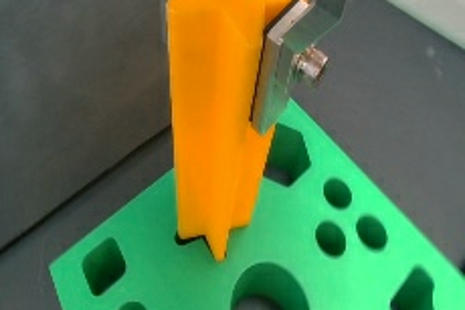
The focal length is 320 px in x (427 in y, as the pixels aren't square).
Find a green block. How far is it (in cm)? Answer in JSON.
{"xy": [366, 300], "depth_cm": 20.8}
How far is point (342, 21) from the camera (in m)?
0.44
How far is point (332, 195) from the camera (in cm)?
26.5
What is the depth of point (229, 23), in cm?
11.2
